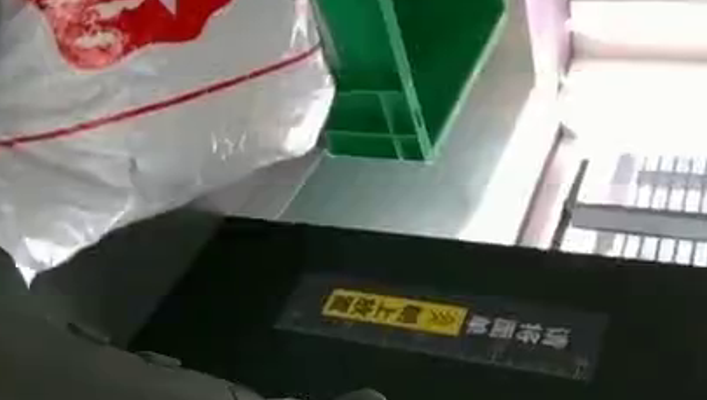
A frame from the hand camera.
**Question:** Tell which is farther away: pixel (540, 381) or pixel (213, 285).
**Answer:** Probably pixel (213, 285).

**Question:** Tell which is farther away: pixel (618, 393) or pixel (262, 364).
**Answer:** Probably pixel (262, 364).

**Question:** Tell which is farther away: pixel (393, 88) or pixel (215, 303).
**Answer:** Probably pixel (393, 88).

